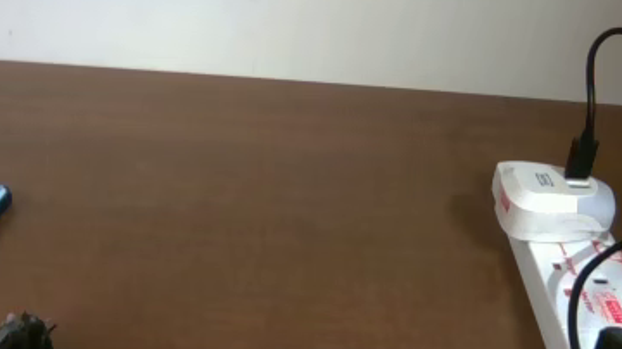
**The spot at (296, 251) is how far from the camera, in centimetres? Use a full sentence.**
From the look of it, the spot at (296, 251) is 37.7 centimetres from the camera.

**Measure the straight-line distance from the spot at (149, 11) to the spot at (88, 220). Use centimetres. Use a full sentence.**
Taking depth into account, the spot at (149, 11) and the spot at (88, 220) are 28.4 centimetres apart.

**Which has more distance from the camera: the spot at (88, 220) or the spot at (434, 111)? Use a full sentence.**
As for the spot at (434, 111) and the spot at (88, 220), the farther away is the spot at (434, 111).

**The spot at (443, 133) — depth, in centimetres? Use a full sentence.**
The spot at (443, 133) is at a depth of 53.5 centimetres.

**What's the depth to the spot at (603, 21), in centimetres? Use a full sentence.**
In this image, the depth of the spot at (603, 21) is roughly 56.8 centimetres.

